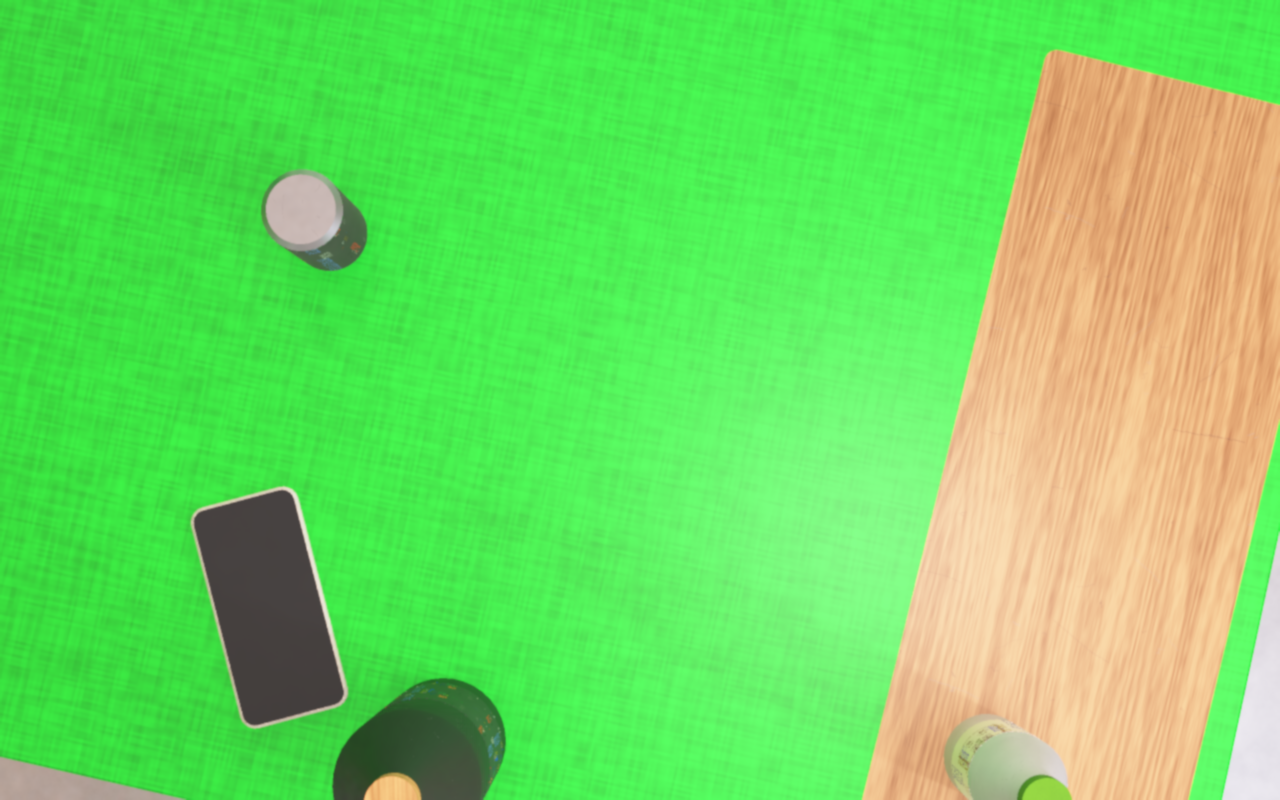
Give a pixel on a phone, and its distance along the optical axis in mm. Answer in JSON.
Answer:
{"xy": [269, 607], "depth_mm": 1523}

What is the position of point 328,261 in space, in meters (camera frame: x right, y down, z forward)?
(-0.211, -0.094, 1.483)

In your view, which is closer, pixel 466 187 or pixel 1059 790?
pixel 1059 790

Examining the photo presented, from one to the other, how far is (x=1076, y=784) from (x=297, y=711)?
1.785 ft

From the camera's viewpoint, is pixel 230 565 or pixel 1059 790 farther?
pixel 230 565

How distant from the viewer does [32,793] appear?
2425 mm

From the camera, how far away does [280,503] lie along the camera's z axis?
152.7cm

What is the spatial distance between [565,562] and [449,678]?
0.114m

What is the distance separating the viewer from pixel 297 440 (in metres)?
1.537

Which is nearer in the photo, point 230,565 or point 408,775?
point 408,775

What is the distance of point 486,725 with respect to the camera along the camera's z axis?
142.1 centimetres

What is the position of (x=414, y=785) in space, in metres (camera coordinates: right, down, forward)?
(-0.126, 0.216, 1.226)

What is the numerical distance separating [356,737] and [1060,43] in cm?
69.6

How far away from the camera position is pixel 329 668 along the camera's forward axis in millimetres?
1521

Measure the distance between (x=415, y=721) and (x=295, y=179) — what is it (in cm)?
36.4

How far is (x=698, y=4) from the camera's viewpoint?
1550mm

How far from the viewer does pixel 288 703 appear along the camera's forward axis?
1.521m

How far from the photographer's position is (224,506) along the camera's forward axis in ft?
5.009
